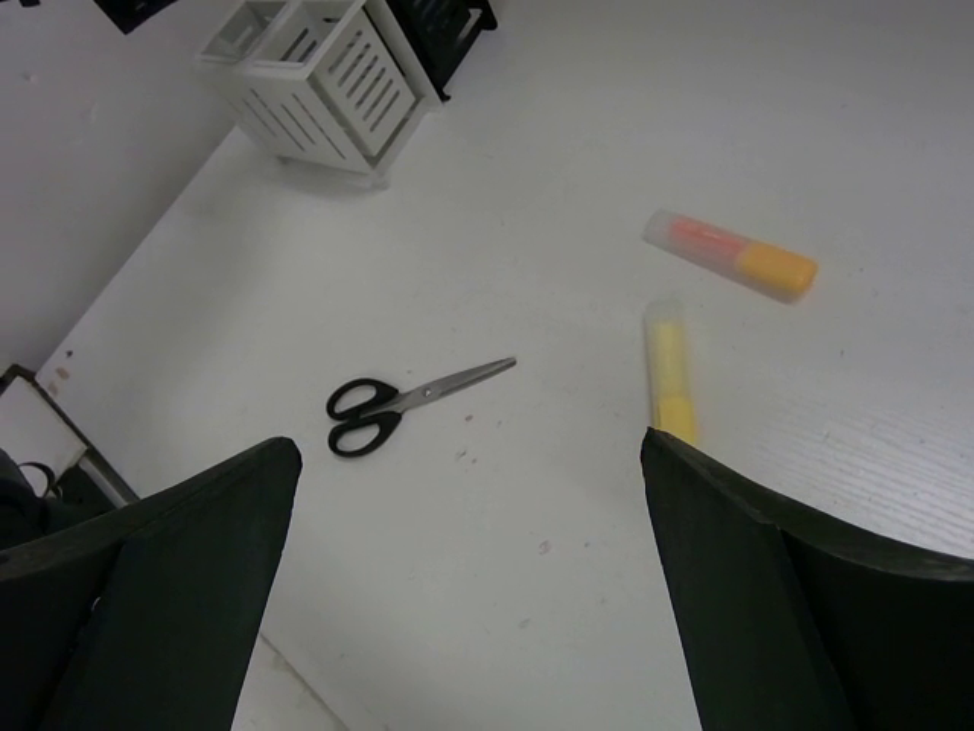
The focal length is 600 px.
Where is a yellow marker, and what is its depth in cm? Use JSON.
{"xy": [670, 379], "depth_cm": 37.3}
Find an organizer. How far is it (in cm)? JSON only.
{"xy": [312, 84], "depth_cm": 48.9}
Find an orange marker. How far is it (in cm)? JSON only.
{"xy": [734, 253], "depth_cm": 39.1}
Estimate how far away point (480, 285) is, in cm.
48.0
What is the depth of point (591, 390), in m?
0.40
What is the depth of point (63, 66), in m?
0.63
